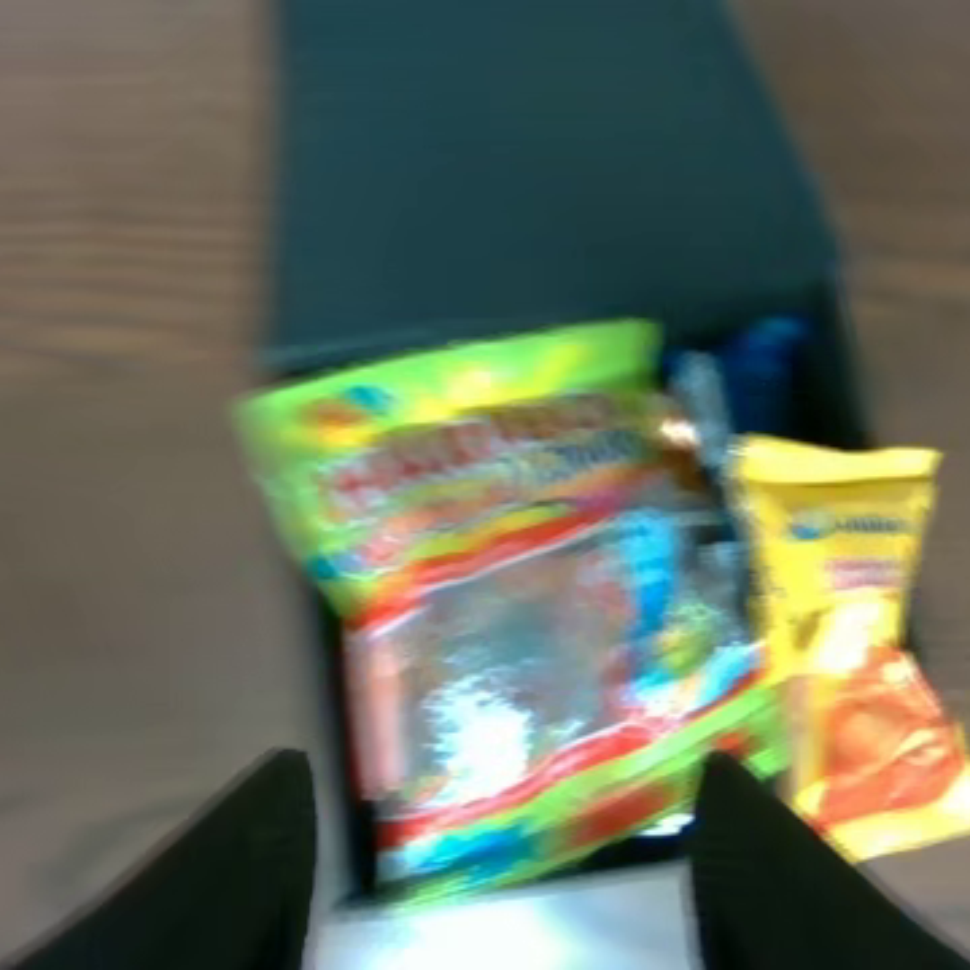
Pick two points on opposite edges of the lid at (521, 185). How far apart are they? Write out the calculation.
Actual span ≈ 20.1 cm
Edge pixels: (281, 185), (809, 185)
Span in pixels = 809 − 281 = 528 px
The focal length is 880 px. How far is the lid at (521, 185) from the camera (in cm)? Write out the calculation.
Depth = focal length × actual span ÷ span in pixels = 880 × 20.1 ÷ 528 = 33.5 cm
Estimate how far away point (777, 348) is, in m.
0.323
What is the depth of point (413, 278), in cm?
30.8
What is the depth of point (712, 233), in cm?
30.6
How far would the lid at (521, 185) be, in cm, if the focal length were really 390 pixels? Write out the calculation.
Depth = focal length × actual span ÷ span in pixels = 390 × 20.1 ÷ 528 = 14.8 cm
